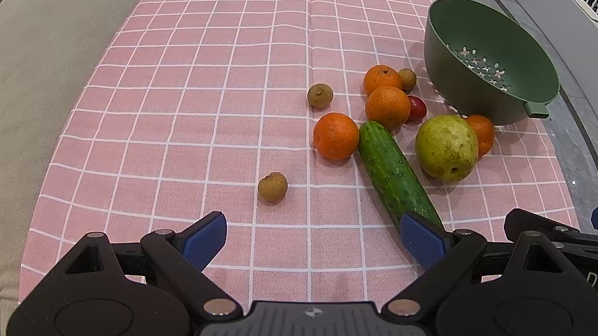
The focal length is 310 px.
Does the small brown fruit at pixel 272,187 fit in 5 centimetres of space side to side?
Yes.
Quick one: depth of the small brown fruit at pixel 272,187 (cm)? No need to be exact. Spell it out.
Twenty-six centimetres.
